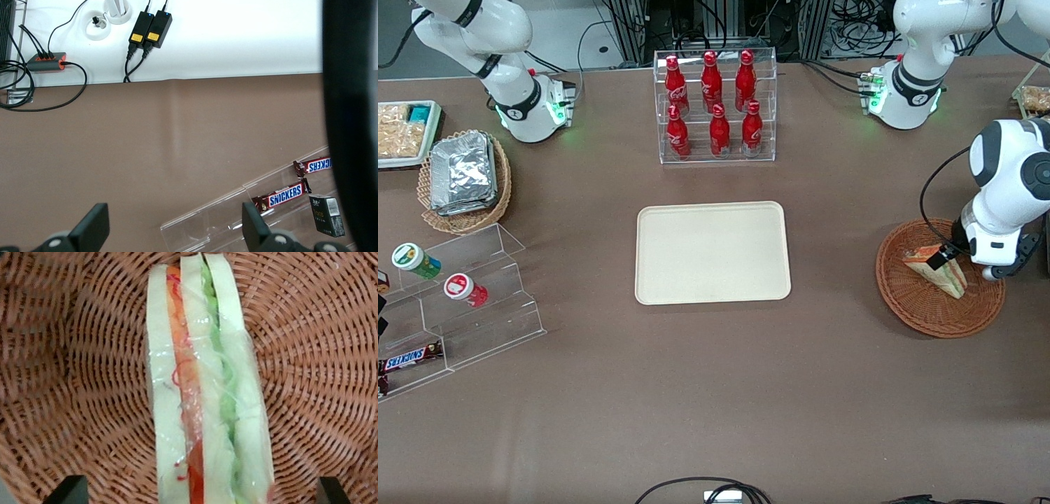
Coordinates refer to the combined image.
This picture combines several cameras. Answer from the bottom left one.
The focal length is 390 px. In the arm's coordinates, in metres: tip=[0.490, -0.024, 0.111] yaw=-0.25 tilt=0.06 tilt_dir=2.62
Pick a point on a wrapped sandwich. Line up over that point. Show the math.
Wrapped sandwich: at (205, 424)
Spot straight below the gripper: (205, 482)
Error right in the image ≈ 0.000 m
Error up in the image ≈ 0.024 m
Image right, in the arm's axes = (cos(yaw), sin(yaw)) = (cos(-0.25), sin(-0.25)) = (0.969, -0.247)
Image up, in the arm's axes = (-sin(yaw), cos(yaw)) = (0.247, 0.969)
Move = error right × image right + error up × image up = 0.000 × (0.969, -0.247) + 0.024 × (0.247, 0.969) = (0.006, 0.023) m
New position = tip + move = (0.490, -0.024) + (0.006, 0.023) = (0.496, -0.001) m
Length of the move = √(0.006² + 0.023²) = 0.024 m
Lined up before moving (within 0.02 m)? 0.024 ≥ 0.02, so no
